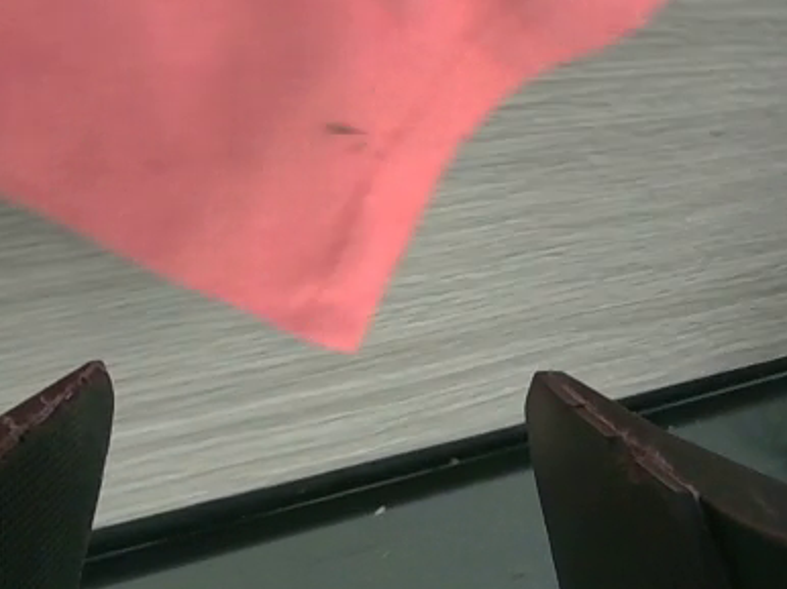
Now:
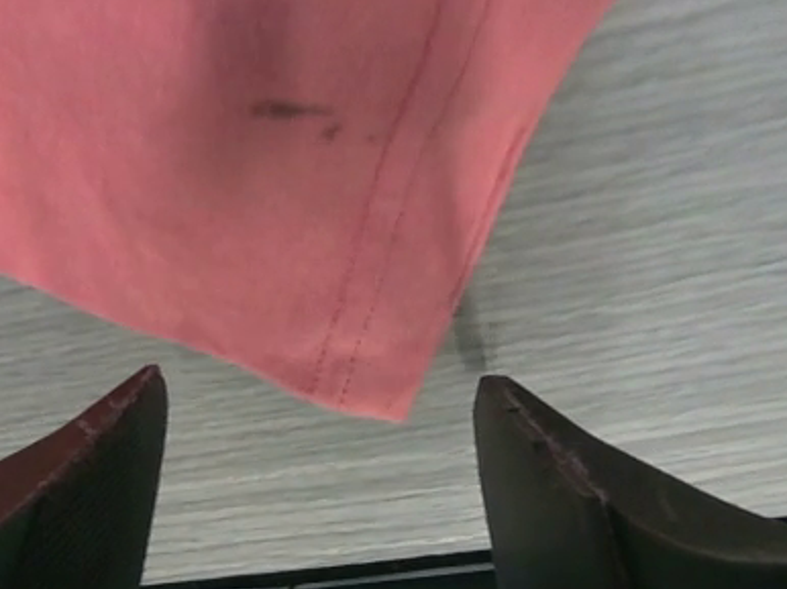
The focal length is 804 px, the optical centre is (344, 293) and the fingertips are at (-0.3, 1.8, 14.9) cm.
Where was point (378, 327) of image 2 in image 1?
[353, 284]
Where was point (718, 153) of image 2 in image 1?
[532, 182]
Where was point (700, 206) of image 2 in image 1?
[520, 213]
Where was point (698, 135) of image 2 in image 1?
[523, 171]
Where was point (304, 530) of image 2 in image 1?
[262, 454]
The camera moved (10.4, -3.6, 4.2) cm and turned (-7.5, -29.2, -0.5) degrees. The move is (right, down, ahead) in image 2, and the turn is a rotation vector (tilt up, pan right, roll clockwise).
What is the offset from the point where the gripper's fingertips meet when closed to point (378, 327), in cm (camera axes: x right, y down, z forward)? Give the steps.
Same point in image 1: (353, 284)
Lens distortion: small
Corrected for the turn = (353, 284) rotated by (7.5, 29.2, 0.5) degrees = (809, 168)
Disparity in x = 809 − 378 = 431 px
Pixels from centre = 809 − 344 = 465 px
Depth = (focal length × move right − pixels from centre × move ahead) / disparity = (804 × 10.4 − 465 × 4.2) / 431 = (8361.6 − 1953) / 431 = 6408.6 / 431 = 14.9 cm
Right of the camera = (x − centre x) × depth / focal length = (378 − 344) × 14.9 / 804 = 0.6 cm
Down from the camera = (y − centre y) × depth / focal length = (327 − 293) × 14.9 / 804 = 0.6 cm
Offset = (right, down, depth) − fingertips = (0.6, 0.6, 14.9) − (-0.3, 1.8, 14.9) = (0.9, -1.2, 0.0) cm
If I closed now, would that point be between the fingertips? maybe
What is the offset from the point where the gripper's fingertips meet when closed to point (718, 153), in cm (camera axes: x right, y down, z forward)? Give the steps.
Same point in image 1: (532, 182)
Lens distortion: small
Corrected for the turn = (532, 182) rotated by (7.5, 29.2, 0.5) degrees = (1098, 19)
Disparity in x = 1098 − 718 = 380 px
Pixels from centre = 1098 − 344 = 754 px
Depth = (focal length × move right − pixels from centre × move ahead) / disparity = (804 × 10.4 − 754 × 4.2) / 380 = (8361.6 − 3166.8) / 380 = 5194.8 / 380 = 13.7 cm
Right of the camera = (x − centre x) × depth / focal length = (718 − 344) × 13.7 / 804 = 6.4 cm
Down from the camera = (y − centre y) × depth / focal length = (153 − 293) × 13.7 / 804 = -2.4 cm
Offset = (right, down, depth) − fingertips = (6.4, -2.4, 13.7) − (-0.3, 1.8, 14.9) = (6.7, -4.2, -1.2) cm
If I closed now, would that point be between the fingertips? no
